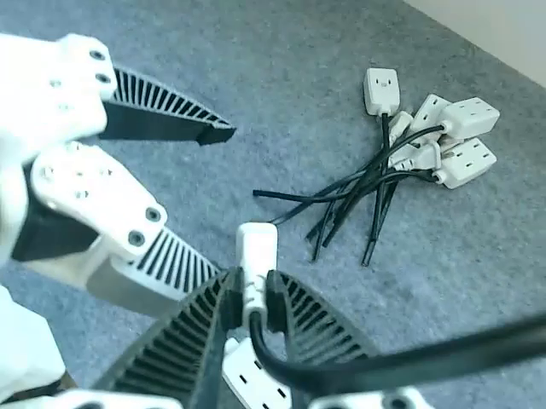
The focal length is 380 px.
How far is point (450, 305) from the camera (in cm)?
27.1
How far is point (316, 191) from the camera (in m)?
0.31
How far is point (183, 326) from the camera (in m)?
0.09
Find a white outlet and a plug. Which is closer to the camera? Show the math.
White outlet: at (257, 389), depth ≈ 23.7 cm
Plug: at (381, 91), depth ≈ 34.5 cm
Comparison: 23.7 < 34.5
Closer: white outlet
